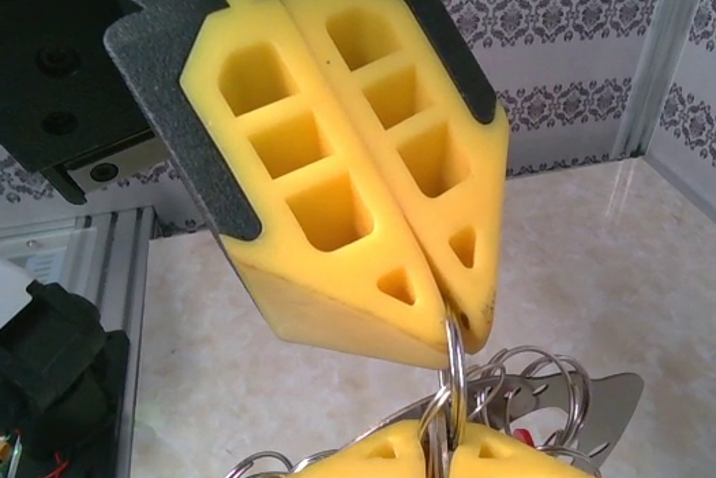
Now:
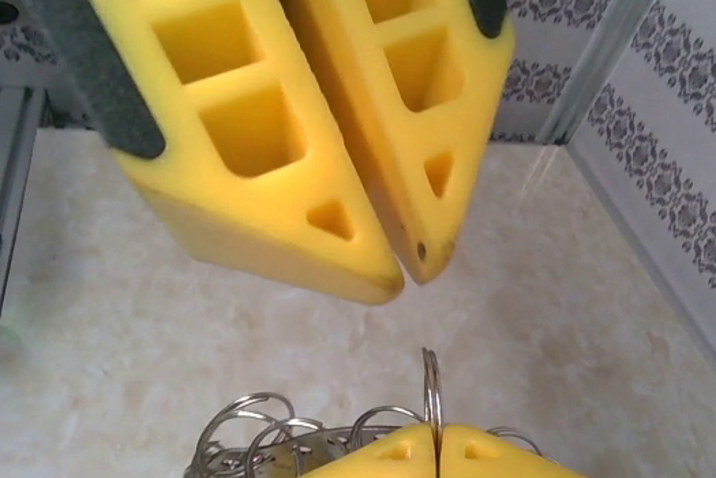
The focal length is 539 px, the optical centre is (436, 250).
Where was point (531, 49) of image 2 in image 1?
[584, 69]
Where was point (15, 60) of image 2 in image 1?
[126, 186]
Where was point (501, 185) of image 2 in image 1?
[582, 207]
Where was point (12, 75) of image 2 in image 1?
[126, 199]
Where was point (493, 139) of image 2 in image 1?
[566, 167]
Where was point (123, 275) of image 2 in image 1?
[234, 357]
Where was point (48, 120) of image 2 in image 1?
[158, 232]
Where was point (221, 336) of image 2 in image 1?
[330, 402]
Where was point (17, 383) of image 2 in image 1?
[154, 471]
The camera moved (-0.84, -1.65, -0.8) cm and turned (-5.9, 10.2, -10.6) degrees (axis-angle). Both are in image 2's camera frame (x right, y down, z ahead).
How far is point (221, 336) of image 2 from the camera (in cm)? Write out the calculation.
In image 1: (330, 402)
Lens distortion: small
Corrected for the turn = (330, 402) rotated by (5.9, -10.2, 10.6) degrees = (207, 319)
Disparity in y = 319 - 336 = -17 px
Pixels from centre = 319 - 250 = 69 px
Depth = (focal length × move down - pixels from centre × move ahead) / disparity = (539 × (-1.65) - 69 × (-0.8)) / (-17) = (-889.35 - (-55.2)) / (-17) = -834.15 / (-17) = 49.1 cm
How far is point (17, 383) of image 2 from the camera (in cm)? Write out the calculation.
In image 1: (154, 471)
Lens distortion: too large to triangulate
Depth by eye ≈ 40.7 cm
